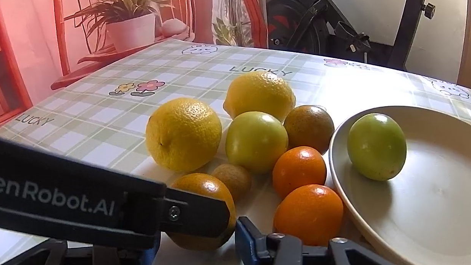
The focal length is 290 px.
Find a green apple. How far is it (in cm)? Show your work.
Location: (256, 142)
Edges: (244, 168), (268, 114)
Size in the image = sqrt((268 - 244)^2 + (168 - 114)^2) = 59 px
Physical size: about 4.1 cm
Depth = focal length * physical size / size in the image = 290 * 4.1 / 59 = 20.2 cm
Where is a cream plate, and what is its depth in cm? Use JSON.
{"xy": [434, 226], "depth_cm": 13.2}
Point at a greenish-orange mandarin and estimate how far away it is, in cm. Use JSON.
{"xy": [207, 185], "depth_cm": 13.3}
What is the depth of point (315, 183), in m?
0.162
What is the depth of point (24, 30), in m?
0.513
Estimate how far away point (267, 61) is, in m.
0.418
